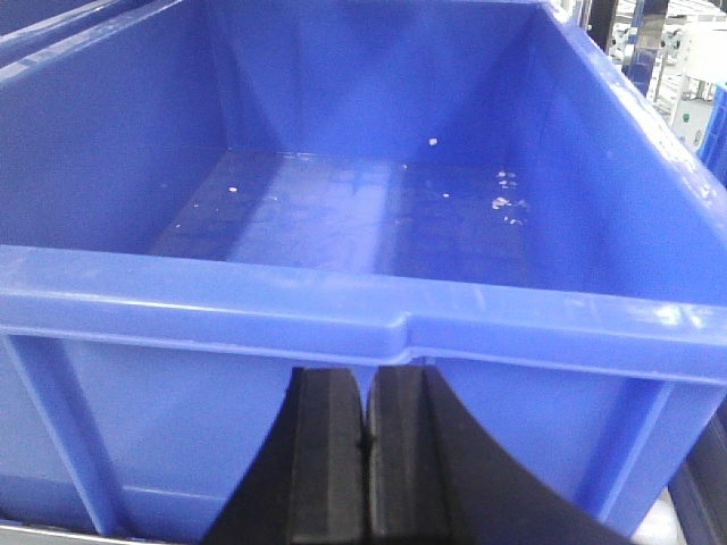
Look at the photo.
distance from camera to point (292, 414) (centimeters):
9
depth of point (601, 348) (centimeters):
15
3D dist point (235, 42) to point (292, 414) (centimeters):
54
